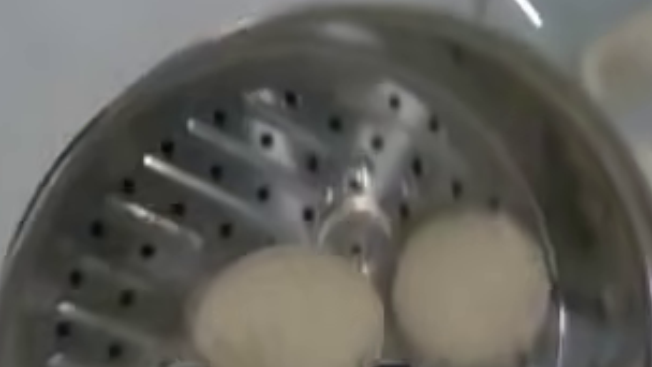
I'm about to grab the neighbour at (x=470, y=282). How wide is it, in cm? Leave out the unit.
7.1
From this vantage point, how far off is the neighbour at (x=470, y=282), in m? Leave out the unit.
0.318
